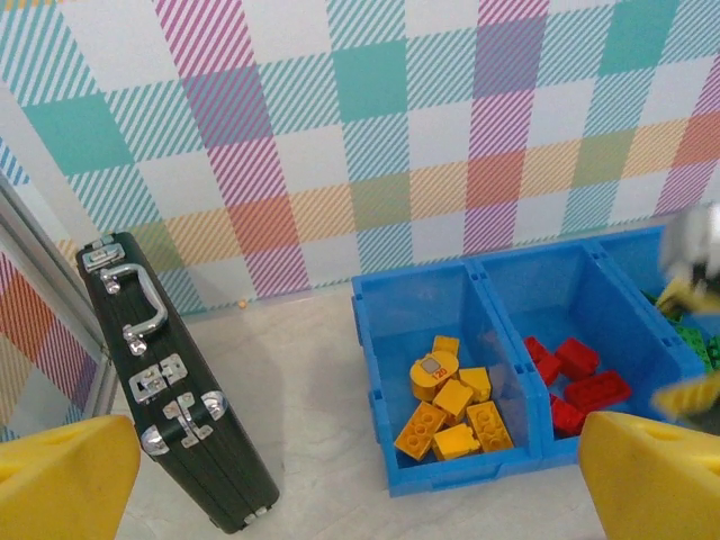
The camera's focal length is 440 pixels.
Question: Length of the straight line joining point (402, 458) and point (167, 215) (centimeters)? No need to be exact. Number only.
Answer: 44

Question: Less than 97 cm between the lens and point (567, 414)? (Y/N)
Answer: Y

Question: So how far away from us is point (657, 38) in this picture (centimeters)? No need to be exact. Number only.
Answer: 57

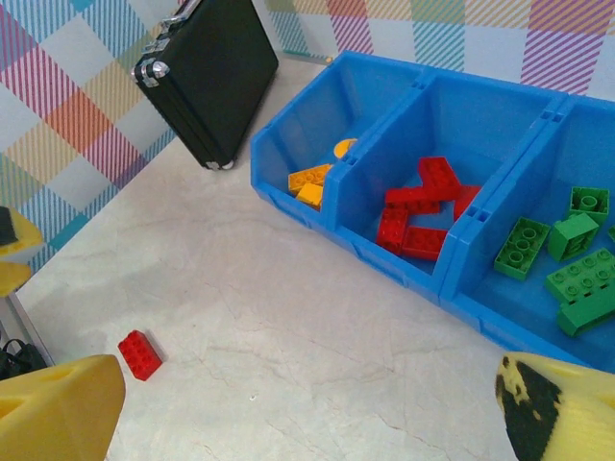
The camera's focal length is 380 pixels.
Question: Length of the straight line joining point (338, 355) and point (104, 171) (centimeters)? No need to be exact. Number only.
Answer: 64

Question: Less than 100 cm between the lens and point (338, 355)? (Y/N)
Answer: Y

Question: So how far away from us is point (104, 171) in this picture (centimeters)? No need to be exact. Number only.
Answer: 78

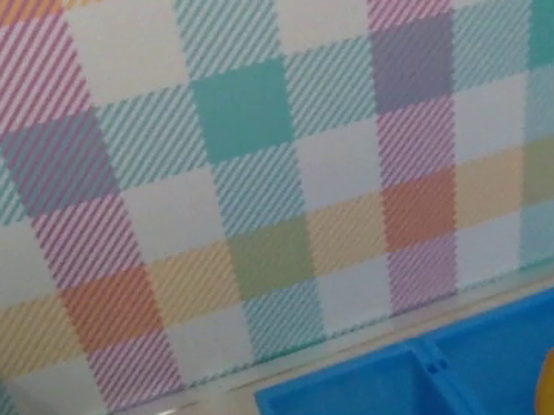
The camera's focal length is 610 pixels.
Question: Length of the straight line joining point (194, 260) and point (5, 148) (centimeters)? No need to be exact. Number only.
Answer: 22

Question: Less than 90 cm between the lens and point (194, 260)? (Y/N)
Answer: Y

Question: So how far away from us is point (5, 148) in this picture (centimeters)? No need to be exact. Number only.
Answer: 50

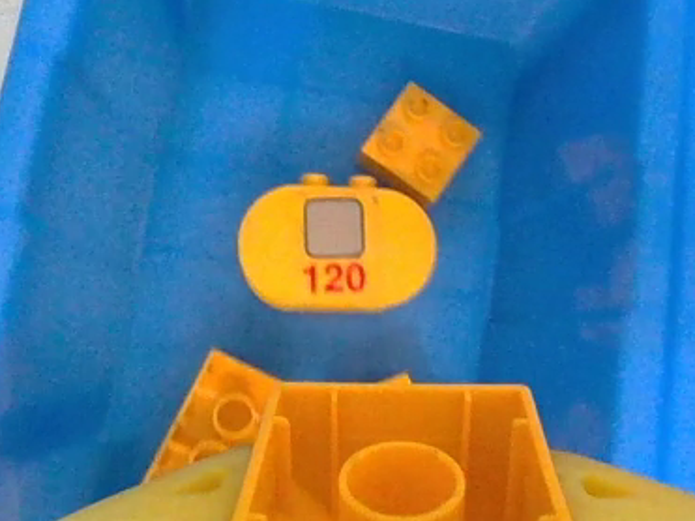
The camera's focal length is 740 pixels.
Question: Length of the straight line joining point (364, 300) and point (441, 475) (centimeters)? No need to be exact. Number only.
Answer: 15

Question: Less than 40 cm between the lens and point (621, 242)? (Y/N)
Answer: Y

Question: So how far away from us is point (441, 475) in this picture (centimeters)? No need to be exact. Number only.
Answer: 8

